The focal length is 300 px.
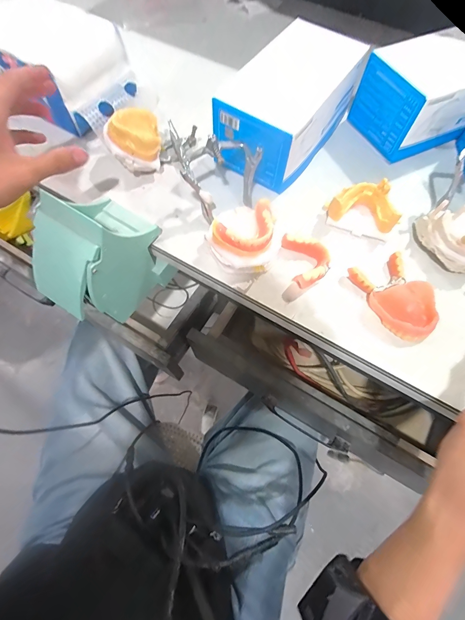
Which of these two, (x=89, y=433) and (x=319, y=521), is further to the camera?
(x=319, y=521)

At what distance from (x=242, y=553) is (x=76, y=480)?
0.886ft

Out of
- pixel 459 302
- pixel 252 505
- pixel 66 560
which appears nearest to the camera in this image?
pixel 459 302

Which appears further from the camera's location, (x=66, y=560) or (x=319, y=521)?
(x=319, y=521)

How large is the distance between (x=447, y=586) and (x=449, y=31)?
23.13 inches

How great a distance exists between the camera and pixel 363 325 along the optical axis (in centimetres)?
30.3

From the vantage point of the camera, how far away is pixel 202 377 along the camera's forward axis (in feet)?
3.510

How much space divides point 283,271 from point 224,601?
0.411 meters

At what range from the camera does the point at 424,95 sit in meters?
0.320

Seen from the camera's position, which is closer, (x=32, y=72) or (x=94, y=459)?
(x=32, y=72)

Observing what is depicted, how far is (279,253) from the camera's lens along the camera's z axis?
0.333 meters

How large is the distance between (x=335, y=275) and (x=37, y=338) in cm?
122.0

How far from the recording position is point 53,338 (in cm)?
117.5

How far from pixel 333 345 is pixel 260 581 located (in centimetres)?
32.6

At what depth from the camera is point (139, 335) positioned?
40.2 centimetres

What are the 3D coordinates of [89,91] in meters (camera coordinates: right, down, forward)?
(-0.183, -0.280, 0.384)

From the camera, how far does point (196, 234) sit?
34.5 cm

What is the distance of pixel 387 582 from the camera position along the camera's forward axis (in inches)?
9.71

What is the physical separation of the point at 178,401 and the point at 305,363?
2.187 ft

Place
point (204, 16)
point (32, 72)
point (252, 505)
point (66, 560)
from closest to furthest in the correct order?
point (32, 72) → point (66, 560) → point (252, 505) → point (204, 16)

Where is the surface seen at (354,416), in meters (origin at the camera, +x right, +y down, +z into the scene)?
(0.151, 0.132, 0.372)

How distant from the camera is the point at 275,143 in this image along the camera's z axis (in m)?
0.315

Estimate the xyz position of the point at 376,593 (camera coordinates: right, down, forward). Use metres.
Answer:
(0.119, 0.235, 0.248)
